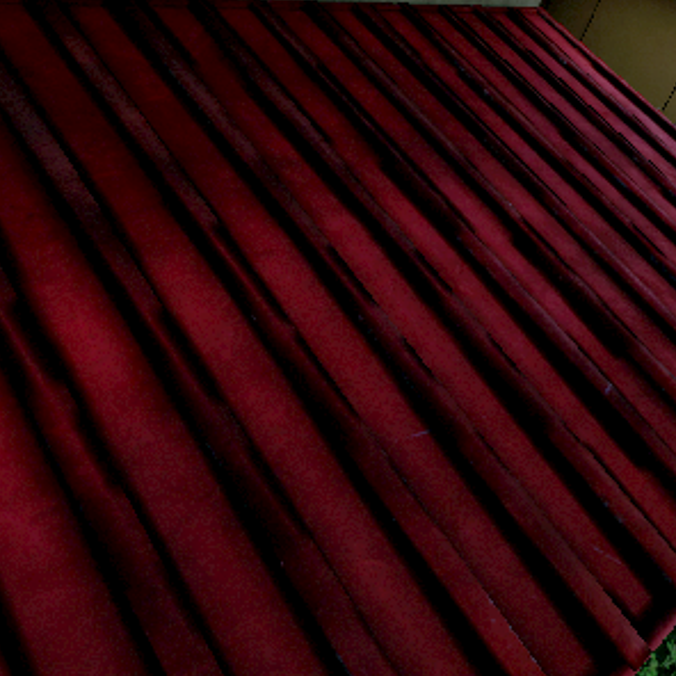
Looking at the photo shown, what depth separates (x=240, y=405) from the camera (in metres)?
1.37

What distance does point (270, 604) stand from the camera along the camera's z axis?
1.17 m

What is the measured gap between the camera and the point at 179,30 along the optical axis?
2044mm

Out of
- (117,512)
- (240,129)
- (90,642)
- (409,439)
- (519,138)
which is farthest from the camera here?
(519,138)

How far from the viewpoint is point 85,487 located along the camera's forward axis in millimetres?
1136

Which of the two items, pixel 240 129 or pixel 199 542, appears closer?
pixel 199 542

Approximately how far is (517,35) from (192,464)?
8.41 ft

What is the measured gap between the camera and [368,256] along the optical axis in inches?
69.8

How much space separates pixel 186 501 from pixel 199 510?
1.1 inches

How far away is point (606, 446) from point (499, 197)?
2.67 ft

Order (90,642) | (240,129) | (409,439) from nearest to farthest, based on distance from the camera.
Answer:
(90,642)
(409,439)
(240,129)

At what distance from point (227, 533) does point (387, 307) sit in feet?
2.25

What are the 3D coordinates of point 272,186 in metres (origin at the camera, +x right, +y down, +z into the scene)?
(-0.16, -0.37, 1.76)

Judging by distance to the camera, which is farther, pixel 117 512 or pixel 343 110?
pixel 343 110

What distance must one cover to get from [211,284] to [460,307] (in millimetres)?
612

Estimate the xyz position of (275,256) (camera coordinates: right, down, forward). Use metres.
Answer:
(-0.14, -0.19, 1.64)

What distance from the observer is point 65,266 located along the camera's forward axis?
1.39 m

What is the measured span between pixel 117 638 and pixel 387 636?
43 centimetres

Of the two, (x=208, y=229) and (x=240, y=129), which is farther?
(x=240, y=129)

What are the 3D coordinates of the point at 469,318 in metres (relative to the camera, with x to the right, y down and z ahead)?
(0.31, -0.05, 1.75)

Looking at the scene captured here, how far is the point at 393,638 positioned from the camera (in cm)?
122

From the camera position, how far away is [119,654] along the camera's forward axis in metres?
1.04

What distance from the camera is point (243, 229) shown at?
1654mm
